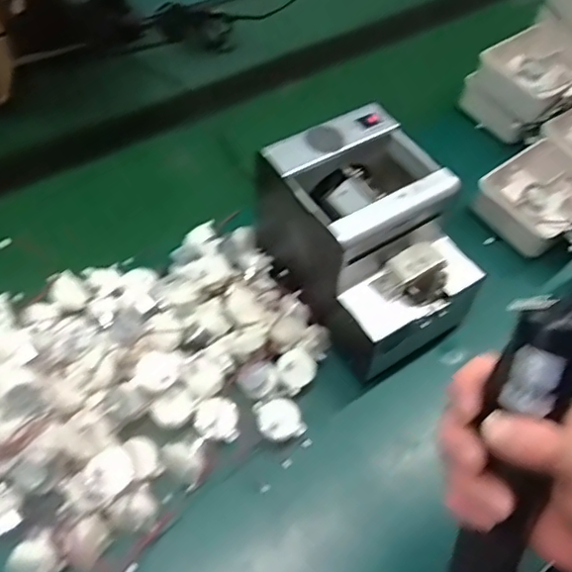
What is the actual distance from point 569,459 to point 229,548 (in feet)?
0.93

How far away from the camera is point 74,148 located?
2.602 feet

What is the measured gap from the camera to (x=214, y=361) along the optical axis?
54.0 centimetres

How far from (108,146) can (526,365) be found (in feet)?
2.08

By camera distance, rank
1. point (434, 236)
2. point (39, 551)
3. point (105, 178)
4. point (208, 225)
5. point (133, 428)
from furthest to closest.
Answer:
point (105, 178), point (208, 225), point (434, 236), point (133, 428), point (39, 551)

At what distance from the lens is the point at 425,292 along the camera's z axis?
1.689 ft

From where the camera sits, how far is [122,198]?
807 mm

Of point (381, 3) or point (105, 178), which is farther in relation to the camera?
point (381, 3)

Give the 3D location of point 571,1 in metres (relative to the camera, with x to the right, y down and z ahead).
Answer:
(0.340, -0.338, 0.710)

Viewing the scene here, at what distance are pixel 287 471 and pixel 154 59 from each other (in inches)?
25.03

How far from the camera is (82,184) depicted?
81.0 cm

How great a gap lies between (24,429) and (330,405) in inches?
9.63

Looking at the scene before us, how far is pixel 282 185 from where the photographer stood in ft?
1.66

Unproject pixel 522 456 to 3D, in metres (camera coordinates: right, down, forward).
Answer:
(0.112, 0.081, 0.288)

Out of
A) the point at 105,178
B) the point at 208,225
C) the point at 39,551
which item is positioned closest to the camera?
the point at 39,551

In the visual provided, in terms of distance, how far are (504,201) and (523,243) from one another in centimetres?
4.9

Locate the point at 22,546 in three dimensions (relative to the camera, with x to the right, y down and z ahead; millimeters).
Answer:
(-185, 183, 446)

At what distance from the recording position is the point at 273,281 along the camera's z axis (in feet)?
1.90

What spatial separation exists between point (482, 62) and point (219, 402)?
1.638 feet

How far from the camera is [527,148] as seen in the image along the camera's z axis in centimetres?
68.2

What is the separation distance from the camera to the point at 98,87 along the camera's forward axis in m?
0.76

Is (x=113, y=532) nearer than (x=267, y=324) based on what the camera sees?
Yes
